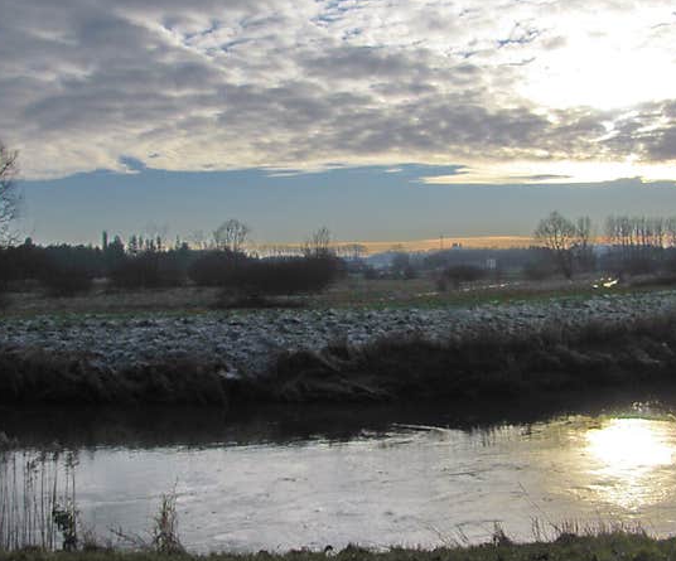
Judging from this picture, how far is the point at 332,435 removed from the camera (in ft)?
59.6

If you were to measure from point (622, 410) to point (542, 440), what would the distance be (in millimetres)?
4503

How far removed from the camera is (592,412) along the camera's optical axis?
20.1 m

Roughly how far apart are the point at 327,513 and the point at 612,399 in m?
13.1

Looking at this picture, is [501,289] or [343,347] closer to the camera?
[343,347]

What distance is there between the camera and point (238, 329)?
26.6 meters

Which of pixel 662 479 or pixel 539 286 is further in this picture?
pixel 539 286

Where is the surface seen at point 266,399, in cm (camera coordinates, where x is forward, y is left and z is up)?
(2229, 196, -329)

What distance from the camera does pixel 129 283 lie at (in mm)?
51261

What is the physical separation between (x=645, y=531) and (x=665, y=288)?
4940 centimetres

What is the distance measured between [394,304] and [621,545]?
3088 centimetres

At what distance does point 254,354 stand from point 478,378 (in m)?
6.59

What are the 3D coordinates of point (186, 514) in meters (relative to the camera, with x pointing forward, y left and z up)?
(11.61, 2.19, -3.39)

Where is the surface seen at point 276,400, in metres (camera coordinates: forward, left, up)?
(22.16, 1.67, -3.31)

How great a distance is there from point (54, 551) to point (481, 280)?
66.6 meters

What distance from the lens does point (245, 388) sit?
73.8 ft

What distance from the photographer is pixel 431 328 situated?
2586 cm

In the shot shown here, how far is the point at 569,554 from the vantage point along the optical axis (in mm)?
7422

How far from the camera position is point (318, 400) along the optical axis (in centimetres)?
2215

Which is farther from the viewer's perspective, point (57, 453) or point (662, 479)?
point (57, 453)

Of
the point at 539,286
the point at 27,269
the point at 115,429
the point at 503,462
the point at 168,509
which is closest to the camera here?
the point at 168,509

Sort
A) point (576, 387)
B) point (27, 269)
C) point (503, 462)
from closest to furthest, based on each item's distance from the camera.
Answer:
point (503, 462)
point (576, 387)
point (27, 269)

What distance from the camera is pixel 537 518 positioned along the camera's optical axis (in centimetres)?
1086
